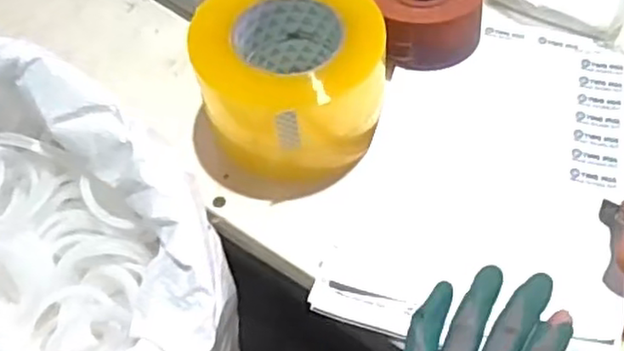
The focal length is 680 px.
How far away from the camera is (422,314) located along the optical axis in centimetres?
43.3

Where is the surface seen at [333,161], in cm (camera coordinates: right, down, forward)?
(1.8, -1.1, 51.6)

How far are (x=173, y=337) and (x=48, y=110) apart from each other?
17.8 cm

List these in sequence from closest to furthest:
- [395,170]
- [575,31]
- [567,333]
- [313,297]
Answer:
[567,333] < [313,297] < [395,170] < [575,31]

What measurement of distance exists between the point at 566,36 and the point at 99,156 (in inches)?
15.66

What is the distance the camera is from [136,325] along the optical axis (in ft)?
1.414

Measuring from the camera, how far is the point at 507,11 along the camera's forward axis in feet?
2.019

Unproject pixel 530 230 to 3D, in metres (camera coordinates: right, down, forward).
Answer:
(0.162, 0.041, 0.484)

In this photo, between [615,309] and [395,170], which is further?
[395,170]

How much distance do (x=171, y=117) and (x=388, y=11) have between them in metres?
0.196

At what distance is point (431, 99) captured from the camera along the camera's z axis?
1.820ft

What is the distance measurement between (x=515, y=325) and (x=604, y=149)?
0.180 metres

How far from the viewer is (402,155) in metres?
0.536

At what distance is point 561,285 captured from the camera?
45.3 cm

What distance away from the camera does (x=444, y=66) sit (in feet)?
1.841

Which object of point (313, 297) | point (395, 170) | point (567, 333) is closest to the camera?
point (567, 333)

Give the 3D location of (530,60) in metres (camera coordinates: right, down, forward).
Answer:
(0.189, -0.100, 0.563)

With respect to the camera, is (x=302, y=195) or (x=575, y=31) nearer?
(x=302, y=195)

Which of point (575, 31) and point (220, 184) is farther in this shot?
point (575, 31)

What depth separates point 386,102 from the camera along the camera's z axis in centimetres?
55.6

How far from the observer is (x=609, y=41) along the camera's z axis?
1.930ft

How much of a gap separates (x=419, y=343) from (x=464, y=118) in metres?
0.203

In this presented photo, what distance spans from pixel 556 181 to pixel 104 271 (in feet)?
1.092
